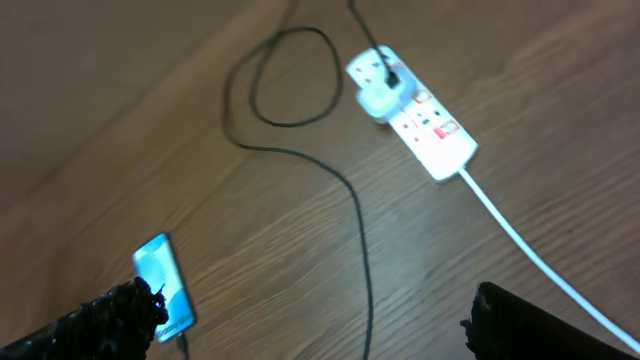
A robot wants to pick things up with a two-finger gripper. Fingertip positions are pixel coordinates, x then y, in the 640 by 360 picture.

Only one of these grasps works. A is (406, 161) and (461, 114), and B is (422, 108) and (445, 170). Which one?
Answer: A

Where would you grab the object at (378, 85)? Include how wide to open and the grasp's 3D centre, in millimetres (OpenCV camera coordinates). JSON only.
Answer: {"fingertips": [[407, 161], [459, 113]], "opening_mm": 88, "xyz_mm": [148, -52, 414]}

